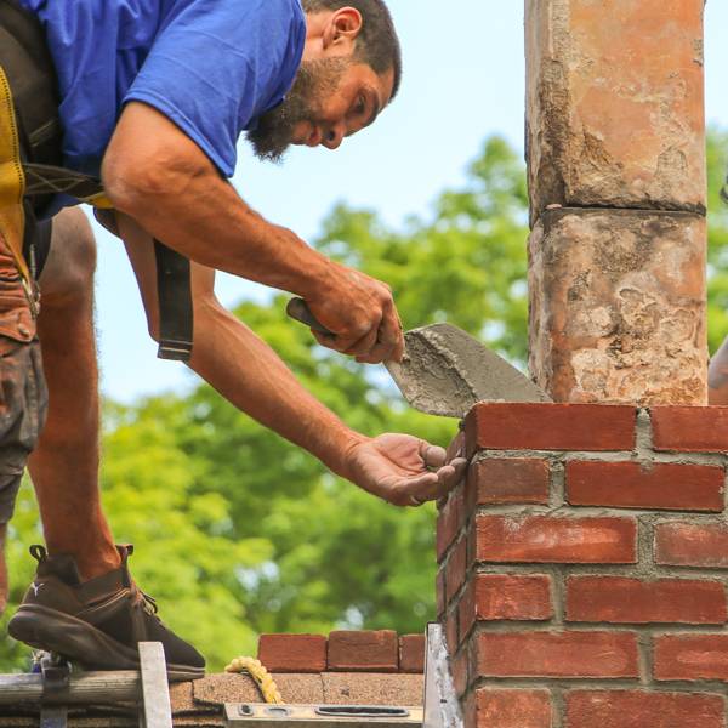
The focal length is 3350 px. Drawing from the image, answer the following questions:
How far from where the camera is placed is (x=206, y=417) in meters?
34.9

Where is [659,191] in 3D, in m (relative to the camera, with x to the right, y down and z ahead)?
(0.66, -0.39, 7.47)

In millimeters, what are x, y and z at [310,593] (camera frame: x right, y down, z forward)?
(-513, 2185, 31797)

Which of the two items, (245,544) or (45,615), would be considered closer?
(45,615)

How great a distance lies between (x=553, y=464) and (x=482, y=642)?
416mm

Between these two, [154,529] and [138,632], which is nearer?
[138,632]

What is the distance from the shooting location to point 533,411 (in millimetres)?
6699

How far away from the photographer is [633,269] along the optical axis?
7.39 meters

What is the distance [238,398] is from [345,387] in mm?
26731

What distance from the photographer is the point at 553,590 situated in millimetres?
6551

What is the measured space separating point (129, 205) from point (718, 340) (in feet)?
87.3

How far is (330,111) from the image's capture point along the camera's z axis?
23.6 ft

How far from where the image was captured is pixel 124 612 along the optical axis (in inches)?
333

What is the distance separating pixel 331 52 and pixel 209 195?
950 millimetres

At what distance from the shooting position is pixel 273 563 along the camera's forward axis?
32.8m

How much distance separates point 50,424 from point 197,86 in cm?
222

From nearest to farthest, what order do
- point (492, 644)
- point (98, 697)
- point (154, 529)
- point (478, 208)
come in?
point (492, 644) < point (98, 697) < point (154, 529) < point (478, 208)

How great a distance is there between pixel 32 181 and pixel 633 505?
4.47ft

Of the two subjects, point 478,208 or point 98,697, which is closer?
point 98,697

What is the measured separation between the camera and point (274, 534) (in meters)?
33.1

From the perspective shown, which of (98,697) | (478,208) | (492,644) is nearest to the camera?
(492,644)

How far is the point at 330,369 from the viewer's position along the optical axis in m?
35.0

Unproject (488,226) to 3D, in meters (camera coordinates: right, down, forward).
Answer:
(1.36, -1.51, 36.62)
